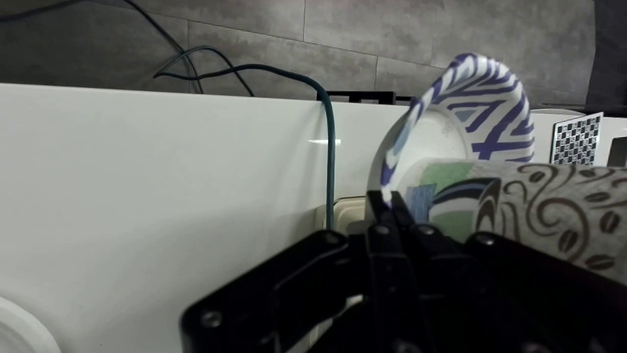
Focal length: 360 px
The camera's distance to the spot at (290, 65) comes out to 134.6 centimeters.
Comparing the bowl near (499, 105) with the paper cup near (553, 211), the object at greater depth is the bowl.
In terms of distance to the camera, between the spot at (366, 238) and the spot at (252, 104) the larger belongs to the spot at (252, 104).
Along the camera's viewing axis, the spot at (488, 243) is 11.7 centimeters out.
The spot at (547, 131) has a depth from the camera of 96.9 centimeters.
The distance from the camera to the spot at (10, 35) is 85.0 centimeters.
The scene depth at the spot at (148, 266) is 33.2 centimeters.
The estimated distance from the bowl near (499, 105) to the paper cup near (553, 211) is 8.6 centimeters.
